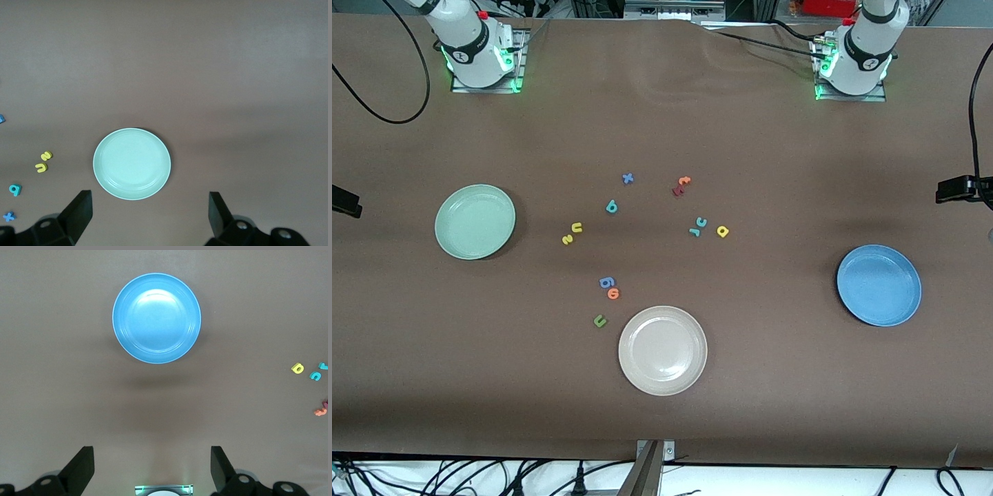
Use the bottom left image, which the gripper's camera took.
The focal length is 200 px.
Say the depth of the blue plate at pixel (157, 318).

459 millimetres

Is it the case that the spot at (282, 267) is closer to the camera than the spot at (243, 386)? True or false?

true

Which one is less deep in the scene, the spot at (252, 397) or the spot at (63, 291)?

the spot at (63, 291)

How far away does the spot at (265, 274) sit from the point where this was shot?

436 millimetres

How far apart, point to point, are the spot at (282, 267) and the blue plate at pixel (157, 318)?

295 millimetres

How far off is the spot at (41, 261) from whoever took this picture?

415 millimetres

